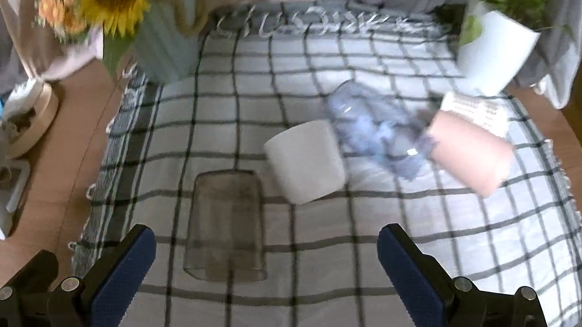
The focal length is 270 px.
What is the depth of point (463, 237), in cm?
23.0
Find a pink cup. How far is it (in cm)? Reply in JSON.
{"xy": [478, 158], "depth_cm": 22.5}
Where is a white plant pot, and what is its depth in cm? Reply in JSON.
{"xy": [488, 61], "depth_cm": 31.4}
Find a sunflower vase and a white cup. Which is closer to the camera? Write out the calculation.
Sunflower vase: pixel (167, 53), depth ≈ 35.5 cm
White cup: pixel (304, 158), depth ≈ 23.4 cm
Comparison: 23.4 < 35.5
Answer: white cup
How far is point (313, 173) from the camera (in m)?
0.233
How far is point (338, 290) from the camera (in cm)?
21.9
